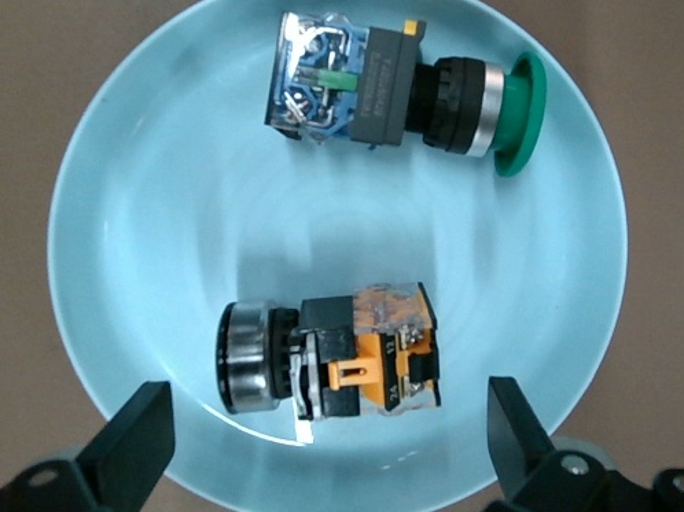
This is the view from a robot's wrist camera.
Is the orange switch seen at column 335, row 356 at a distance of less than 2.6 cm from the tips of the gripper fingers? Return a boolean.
True
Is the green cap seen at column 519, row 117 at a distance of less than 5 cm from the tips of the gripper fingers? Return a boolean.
False
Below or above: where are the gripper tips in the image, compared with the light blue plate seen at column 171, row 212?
Below
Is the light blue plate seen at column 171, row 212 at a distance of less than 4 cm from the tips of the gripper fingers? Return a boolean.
False
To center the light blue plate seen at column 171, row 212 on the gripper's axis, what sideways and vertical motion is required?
5.7 cm left and 5.3 cm up
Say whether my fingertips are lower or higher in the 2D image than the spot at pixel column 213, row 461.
Higher
